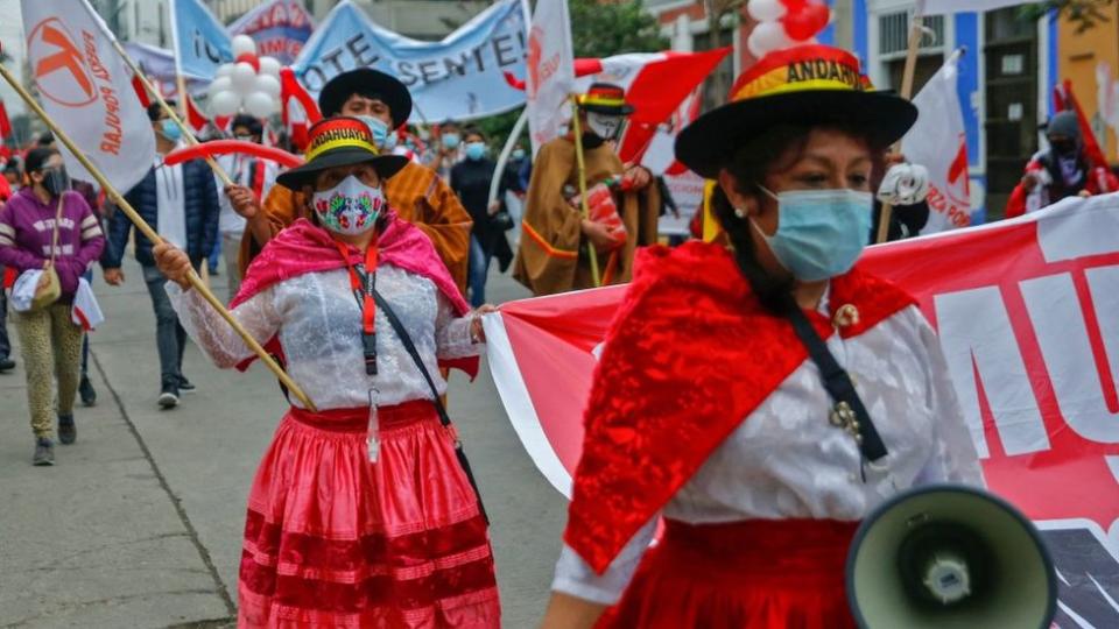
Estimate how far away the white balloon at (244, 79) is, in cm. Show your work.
Edges: (243, 61), (243, 93)
Real span ≈ 24.4 cm
Span in the image = 93 − 61 = 32 px
Focal length ≈ 1630 px
Depth = focal length × real span / span in the image = 1630 × 24.4 / 32 = 1242.9 cm
